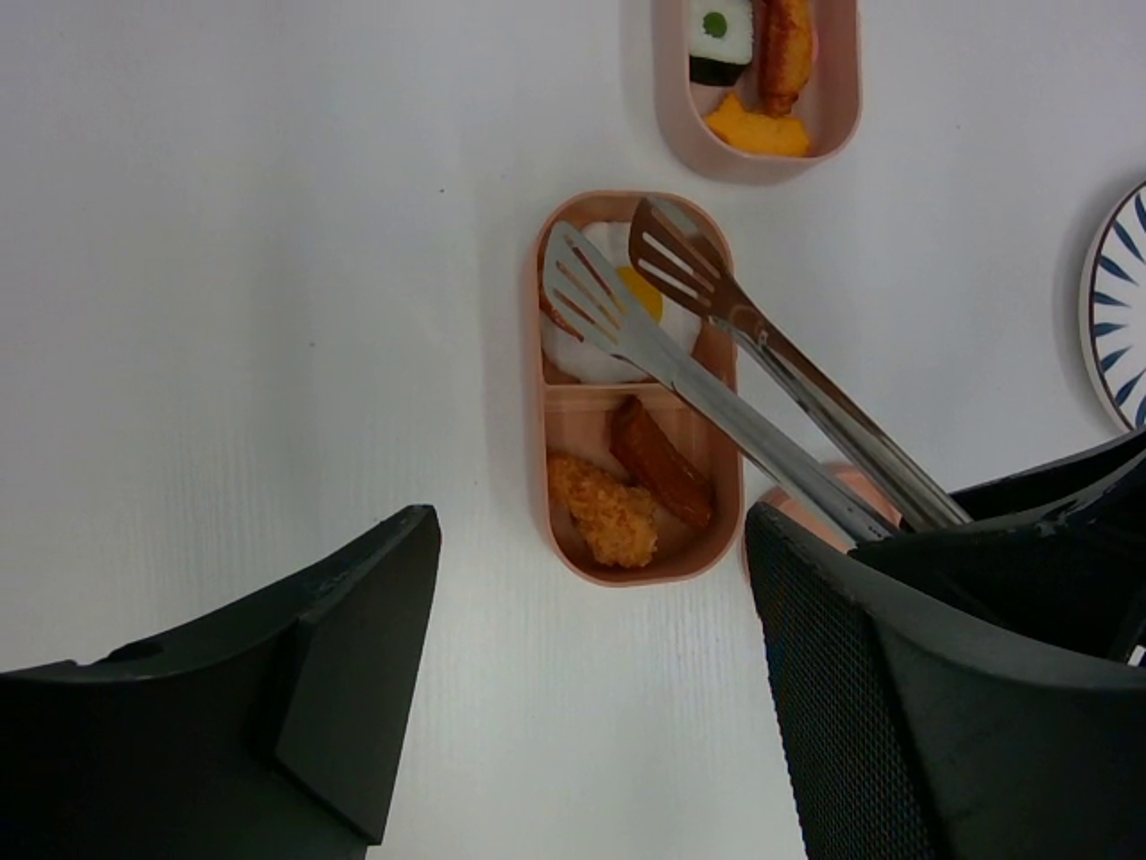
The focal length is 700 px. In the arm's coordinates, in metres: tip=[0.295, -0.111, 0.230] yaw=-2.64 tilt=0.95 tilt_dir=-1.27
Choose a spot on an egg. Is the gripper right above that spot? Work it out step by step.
Egg: pixel (575, 357)
Going straight down, the gripper lands at: (477, 490)
Gap right in the picture ≈ 0.047 m
Gap up in the picture ≈ 0.068 m
Picture right, in the arm's axes = (cos(yaw), sin(yaw)) = (cos(-2.64), sin(-2.64)) = (-0.877, -0.481)
Picture up, in the arm's axes = (-sin(yaw), cos(yaw)) = (0.481, -0.877)
Move = gap right * picture right + gap up * picture up = 0.047 * (-0.877, -0.481) + 0.068 * (0.481, -0.877) = (-0.009, -0.082) m
New position = tip + move = (0.295, -0.111) + (-0.009, -0.082) = (0.286, -0.193) m
Distance to move = sqrt((-0.009)^2 + (-0.082)^2) = 0.082 m
Lined up (within 0.02 m)? 0.082 >= 0.02, so no
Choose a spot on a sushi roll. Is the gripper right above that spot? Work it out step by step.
Sushi roll: pixel (722, 40)
Going straight down, the gripper lands at: (477, 490)
Gap right in the picture ≈ 0.121 m
Gap up in the picture ≈ 0.233 m
Picture right, in the arm's axes = (cos(yaw), sin(yaw)) = (cos(-2.64), sin(-2.64)) = (-0.877, -0.481)
Picture up, in the arm's axes = (-sin(yaw), cos(yaw)) = (0.481, -0.877)
Move = gap right * picture right + gap up * picture up = 0.121 * (-0.877, -0.481) + 0.233 * (0.481, -0.877) = (0.006, -0.263) m
New position = tip + move = (0.295, -0.111) + (0.006, -0.263) = (0.301, -0.374) m
Distance to move = sqrt(0.006^2 + (-0.263)^2) = 0.263 m
Lined up (within 0.02 m)? 0.263 >= 0.02, so no
